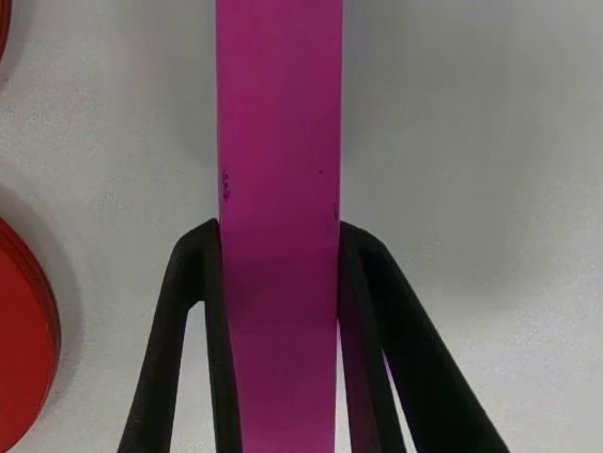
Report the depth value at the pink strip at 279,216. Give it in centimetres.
11.0 centimetres, roughly.
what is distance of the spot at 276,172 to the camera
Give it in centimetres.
That's 10.8 centimetres.
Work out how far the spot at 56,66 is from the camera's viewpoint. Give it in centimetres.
The depth is 12.5 centimetres.
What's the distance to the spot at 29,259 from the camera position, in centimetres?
It's roughly 13.4 centimetres from the lens.
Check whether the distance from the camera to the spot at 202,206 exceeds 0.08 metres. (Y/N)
Y.
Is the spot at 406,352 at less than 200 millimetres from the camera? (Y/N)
Y.
